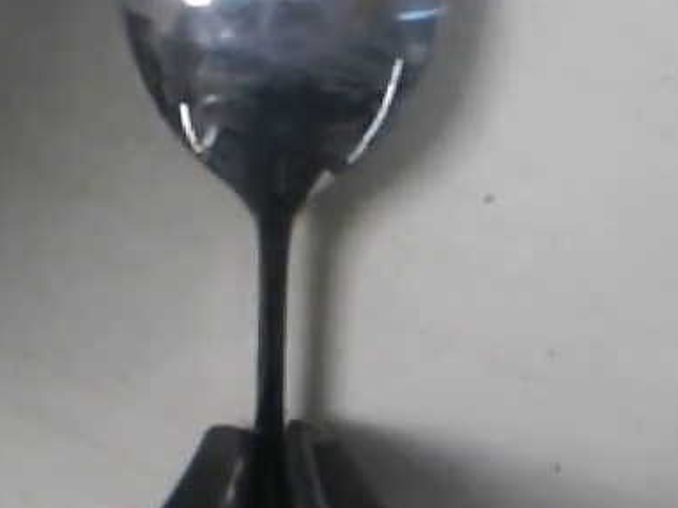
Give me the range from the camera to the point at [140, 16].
3.9 inches.
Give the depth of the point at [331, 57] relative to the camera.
The depth is 3.9 inches.
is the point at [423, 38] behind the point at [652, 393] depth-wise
No
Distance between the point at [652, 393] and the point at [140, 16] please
They're about 3.3 inches apart.
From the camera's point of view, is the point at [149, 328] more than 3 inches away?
Yes
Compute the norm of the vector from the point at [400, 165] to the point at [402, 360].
Estimated: 1.1 inches.
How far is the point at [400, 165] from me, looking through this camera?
4.6 inches from the camera.
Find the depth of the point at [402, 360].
Roughly 4.9 inches.
